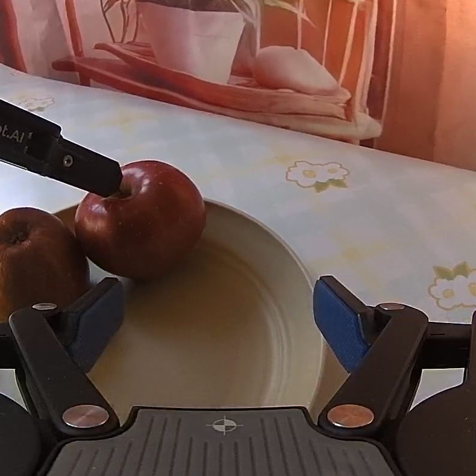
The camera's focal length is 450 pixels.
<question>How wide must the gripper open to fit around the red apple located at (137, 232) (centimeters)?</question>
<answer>4.6 cm.</answer>
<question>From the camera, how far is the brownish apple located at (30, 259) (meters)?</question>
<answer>0.199 m.</answer>
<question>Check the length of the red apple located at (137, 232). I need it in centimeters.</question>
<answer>6.5 cm.</answer>
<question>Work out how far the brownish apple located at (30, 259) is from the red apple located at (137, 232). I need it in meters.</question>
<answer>0.054 m.</answer>
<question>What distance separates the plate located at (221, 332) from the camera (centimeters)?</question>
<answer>21.4 cm.</answer>
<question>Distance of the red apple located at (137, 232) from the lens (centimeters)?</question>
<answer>21.0 cm.</answer>
